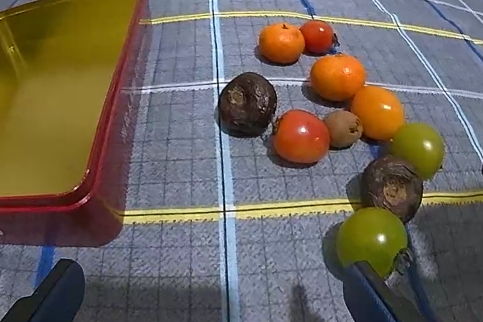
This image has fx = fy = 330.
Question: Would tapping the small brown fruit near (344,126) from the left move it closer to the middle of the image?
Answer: no

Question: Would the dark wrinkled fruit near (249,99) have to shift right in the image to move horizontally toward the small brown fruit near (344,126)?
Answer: yes

